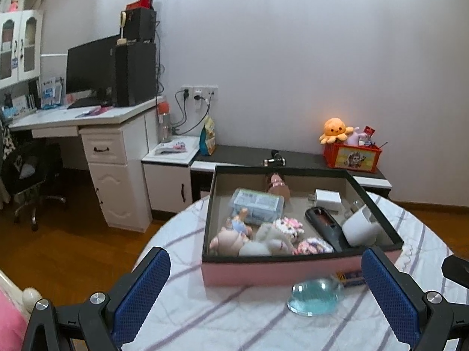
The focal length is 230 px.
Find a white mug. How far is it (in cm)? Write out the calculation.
Pixel: (359, 232)
Edges: (346, 240), (372, 222)
Span in pixels = √((372 - 346)² + (240 - 222)²) = 32 px
True span ≈ 4.6 cm
Distance from the camera = focal length × true span / span in pixels = 230 × 4.6 / 32 = 33.1 cm
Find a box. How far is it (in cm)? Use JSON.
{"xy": [220, 269], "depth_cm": 25.5}
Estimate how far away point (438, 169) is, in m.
1.562
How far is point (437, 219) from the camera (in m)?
1.632
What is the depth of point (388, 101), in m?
1.350
